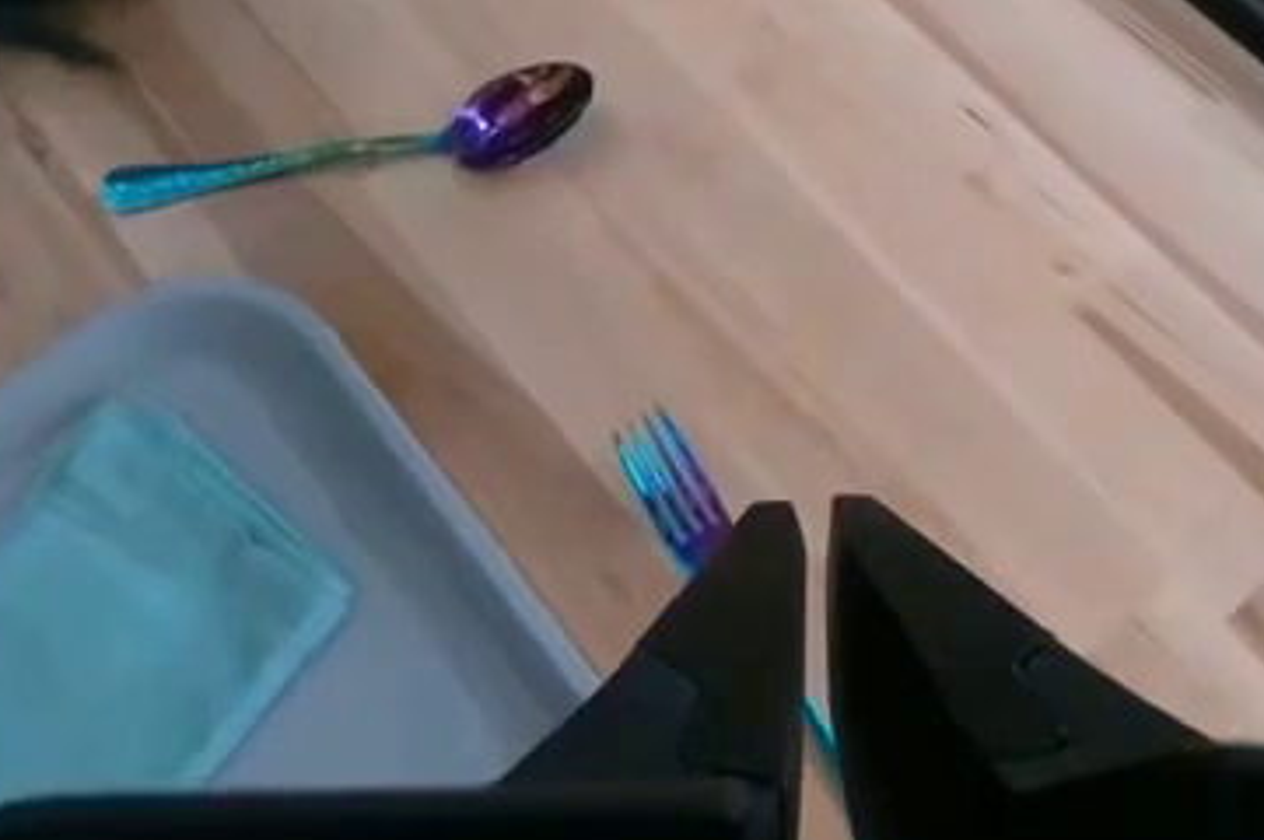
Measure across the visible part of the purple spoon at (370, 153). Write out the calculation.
Real size: about 19.8 cm
Endpoints: (121, 216), (590, 99)
Size in the image = sqrt((590 - 121)^2 + (216 - 99)^2) = 483 px
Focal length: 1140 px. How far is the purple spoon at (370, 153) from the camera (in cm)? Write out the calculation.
Distance from the camera = focal length * real size / size in the image = 1140 * 19.8 / 483 = 46.7 cm
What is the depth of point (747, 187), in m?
0.454
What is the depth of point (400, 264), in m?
0.447
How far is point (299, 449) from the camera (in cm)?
41.5
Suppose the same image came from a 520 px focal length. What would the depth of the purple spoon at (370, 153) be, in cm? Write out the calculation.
Distance from the camera = focal length * real size / size in the image = 520 * 19.8 / 483 = 21.3 cm
